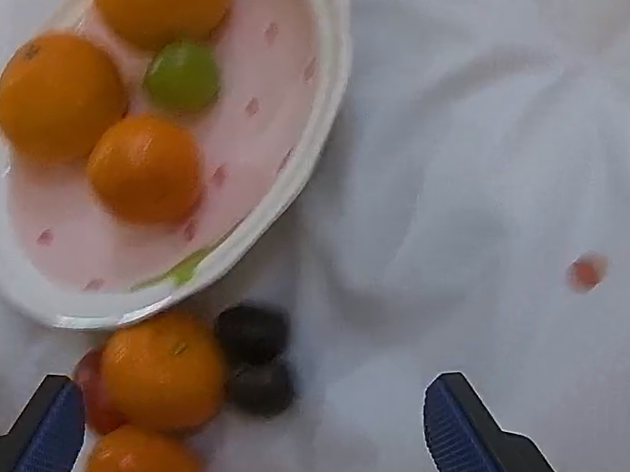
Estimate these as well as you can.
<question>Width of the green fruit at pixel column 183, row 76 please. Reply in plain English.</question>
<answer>31 mm or so.</answer>
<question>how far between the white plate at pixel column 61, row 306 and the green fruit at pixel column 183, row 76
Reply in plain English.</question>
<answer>104 mm</answer>
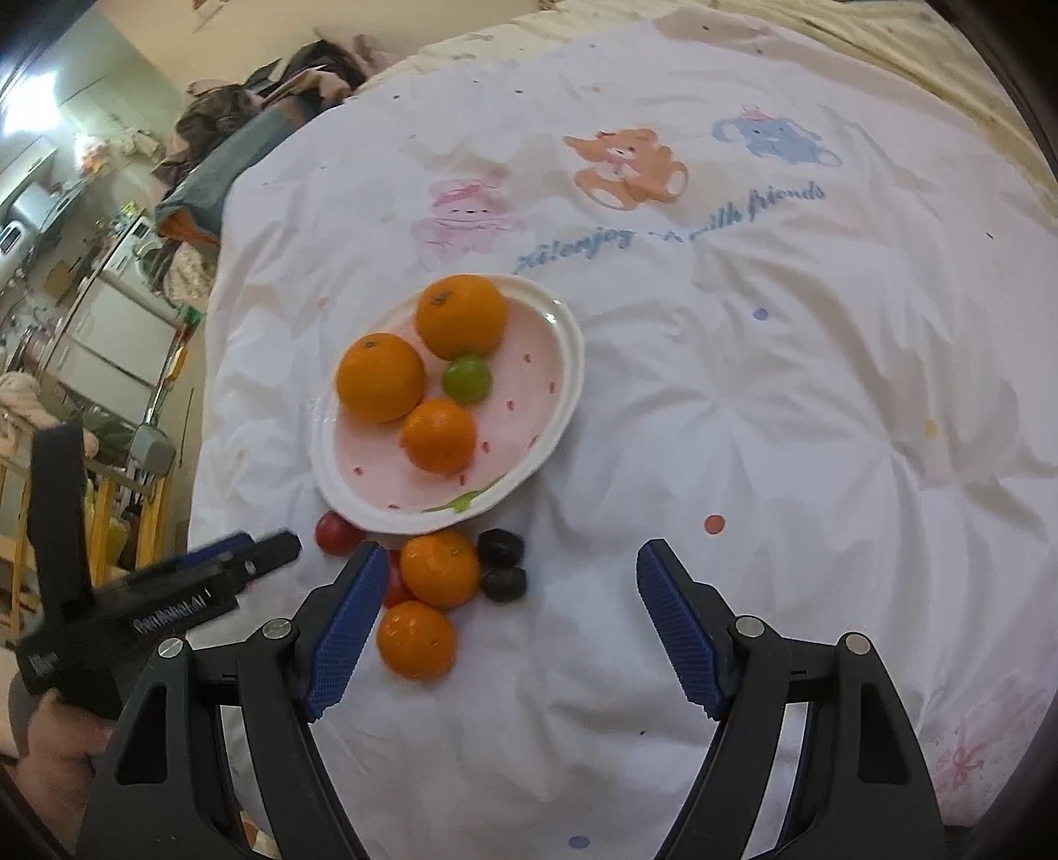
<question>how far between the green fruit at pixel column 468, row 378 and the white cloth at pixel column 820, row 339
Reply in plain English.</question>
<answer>221 mm</answer>
